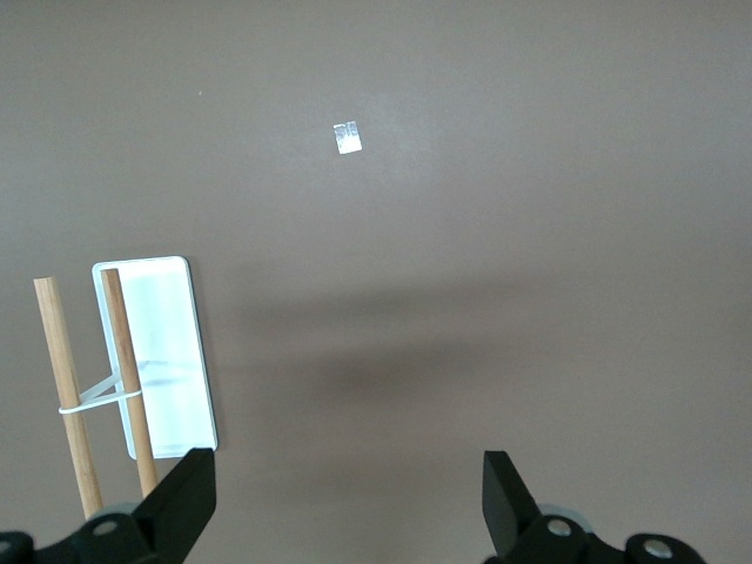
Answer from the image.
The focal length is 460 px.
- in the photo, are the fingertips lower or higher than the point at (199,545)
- higher
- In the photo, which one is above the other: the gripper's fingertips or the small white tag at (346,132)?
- the small white tag at (346,132)
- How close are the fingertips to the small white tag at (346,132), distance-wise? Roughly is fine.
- 39 cm
